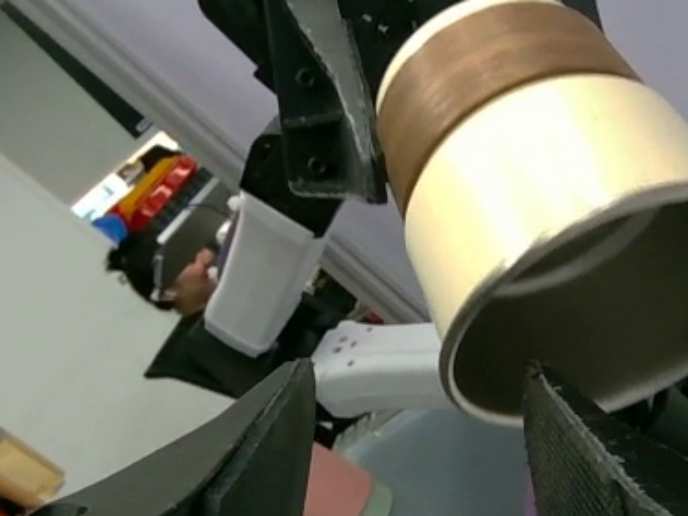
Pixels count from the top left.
Camera-wise, the point at (275, 11) or the cup at pixel (554, 218), which is closer? the cup at pixel (554, 218)
The point at (71, 179) is how far from the camera (m)? No need to be exact. about 2.7 metres
Say how far the point at (71, 179) is from the cup at pixel (554, 218). Report lengths in m. No need to be exact. about 2.8 metres
Quick sanity check: the point at (91, 406) more than 5.1 metres out from the camera? Answer yes or no. no
How much distance lies between the point at (82, 314) and the point at (275, 11), point to point (m)? No need to be exact. about 2.3 metres
